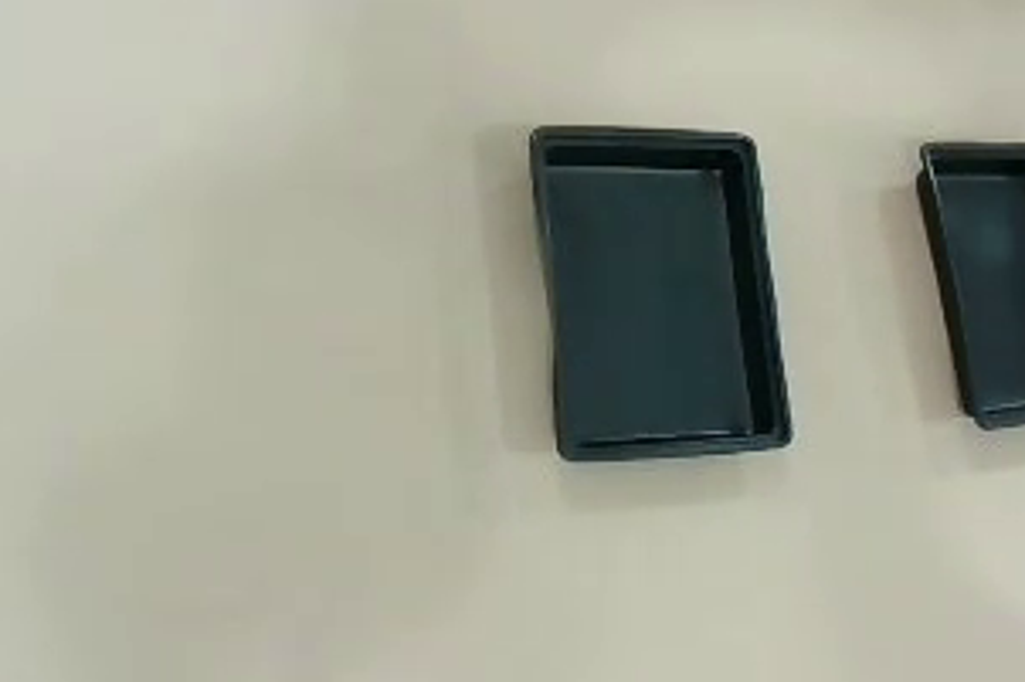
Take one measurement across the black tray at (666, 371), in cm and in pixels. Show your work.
Actual size ≈ 12.9 cm
Opposite edges: (550, 299), (770, 279)
Apparent size = √((770 − 550)² + (299 − 279)²) = 221 px
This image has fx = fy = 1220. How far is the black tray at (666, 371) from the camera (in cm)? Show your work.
Depth = focal length × actual size ÷ apparent size = 1220 × 12.9 ÷ 221 = 71.2 cm
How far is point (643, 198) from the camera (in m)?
0.713
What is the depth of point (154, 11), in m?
0.625
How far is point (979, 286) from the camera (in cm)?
79.3
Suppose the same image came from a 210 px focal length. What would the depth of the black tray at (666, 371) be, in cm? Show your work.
Depth = focal length × actual size ÷ apparent size = 210 × 12.9 ÷ 221 = 12.3 cm
